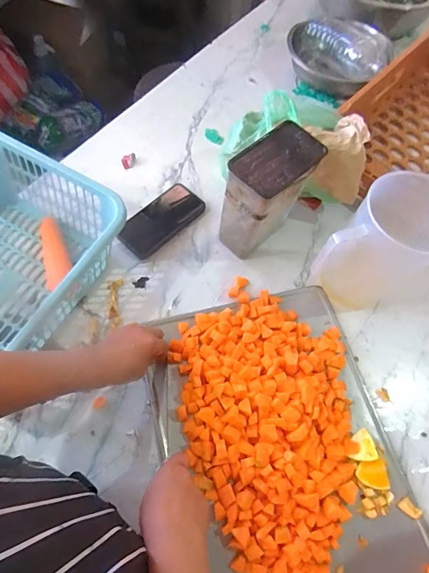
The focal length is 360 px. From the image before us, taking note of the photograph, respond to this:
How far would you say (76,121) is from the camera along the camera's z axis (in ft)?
4.791

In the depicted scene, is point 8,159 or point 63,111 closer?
point 8,159

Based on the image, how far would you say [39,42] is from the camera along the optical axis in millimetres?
1462

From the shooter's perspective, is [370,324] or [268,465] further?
[370,324]

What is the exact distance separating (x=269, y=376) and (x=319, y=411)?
0.276 feet

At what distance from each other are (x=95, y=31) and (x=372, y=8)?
1.129 metres

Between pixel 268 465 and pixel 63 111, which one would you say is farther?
pixel 63 111

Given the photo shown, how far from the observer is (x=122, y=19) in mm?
1586

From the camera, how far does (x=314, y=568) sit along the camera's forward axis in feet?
1.445

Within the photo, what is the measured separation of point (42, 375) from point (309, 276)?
1.497 feet

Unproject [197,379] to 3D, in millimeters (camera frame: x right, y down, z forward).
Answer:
(-26, 140, 530)

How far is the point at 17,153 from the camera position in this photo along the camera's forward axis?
1.928ft

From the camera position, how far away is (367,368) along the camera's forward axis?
1.945ft

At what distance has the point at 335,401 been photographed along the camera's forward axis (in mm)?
542

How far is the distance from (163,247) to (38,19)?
140.9 cm

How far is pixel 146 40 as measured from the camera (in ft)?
5.512

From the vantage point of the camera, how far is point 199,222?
685mm

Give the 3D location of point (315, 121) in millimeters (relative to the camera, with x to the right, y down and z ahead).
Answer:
(161, -262, 613)

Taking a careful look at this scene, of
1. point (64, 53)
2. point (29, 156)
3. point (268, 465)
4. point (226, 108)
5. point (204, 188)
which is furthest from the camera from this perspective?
point (64, 53)

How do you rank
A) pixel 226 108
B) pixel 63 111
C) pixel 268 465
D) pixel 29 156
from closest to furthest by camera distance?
pixel 268 465, pixel 29 156, pixel 226 108, pixel 63 111

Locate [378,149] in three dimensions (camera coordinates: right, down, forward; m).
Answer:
(0.336, -0.279, 0.785)

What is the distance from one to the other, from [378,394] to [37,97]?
4.817 feet

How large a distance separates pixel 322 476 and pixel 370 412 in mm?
142
